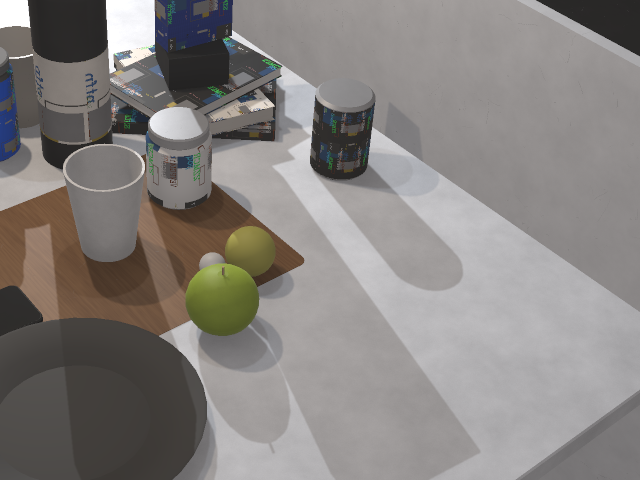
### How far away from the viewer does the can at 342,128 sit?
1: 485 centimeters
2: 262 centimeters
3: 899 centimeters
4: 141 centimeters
4

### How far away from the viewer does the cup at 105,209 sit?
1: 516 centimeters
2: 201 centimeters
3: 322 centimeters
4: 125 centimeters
4

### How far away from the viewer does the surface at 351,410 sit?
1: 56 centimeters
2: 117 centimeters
2

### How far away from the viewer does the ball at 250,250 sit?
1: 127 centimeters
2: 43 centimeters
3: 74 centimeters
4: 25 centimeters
1

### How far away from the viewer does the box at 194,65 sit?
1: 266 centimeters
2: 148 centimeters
2

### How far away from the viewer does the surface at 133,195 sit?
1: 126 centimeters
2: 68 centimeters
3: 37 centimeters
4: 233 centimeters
1

